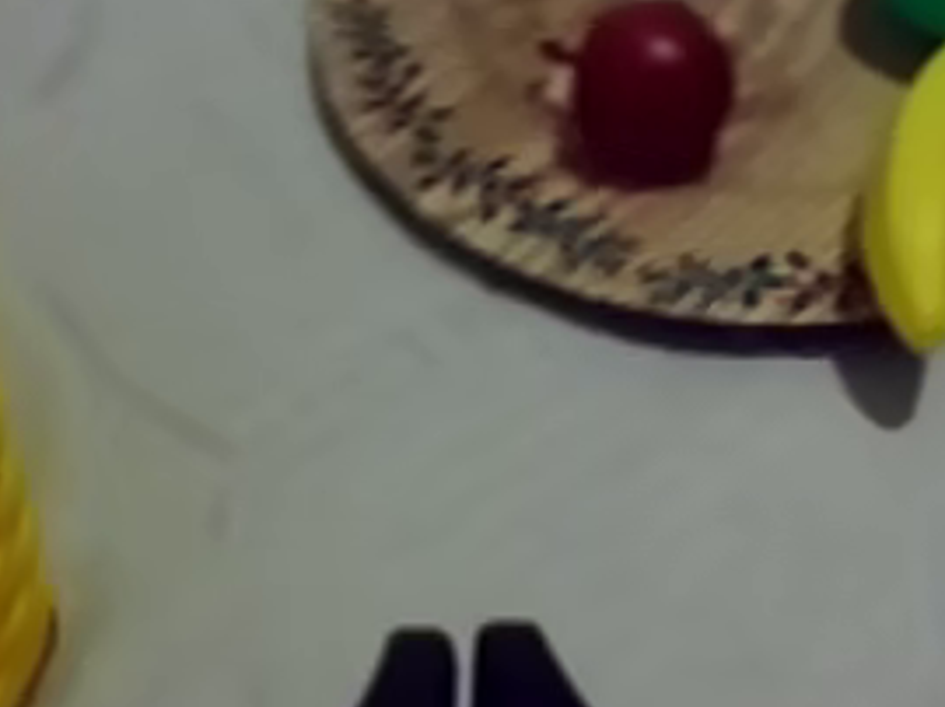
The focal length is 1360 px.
The breadth of the small red fruit at 656,61 is about 47mm.
The photo places the small red fruit at 656,61 at a depth of 373mm.
